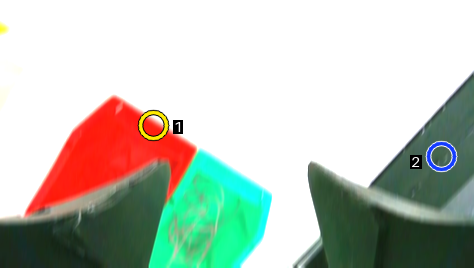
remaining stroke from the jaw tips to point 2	13.8 cm
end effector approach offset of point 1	11.5 cm
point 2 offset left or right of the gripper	right by 32.4 cm
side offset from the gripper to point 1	left by 10.2 cm
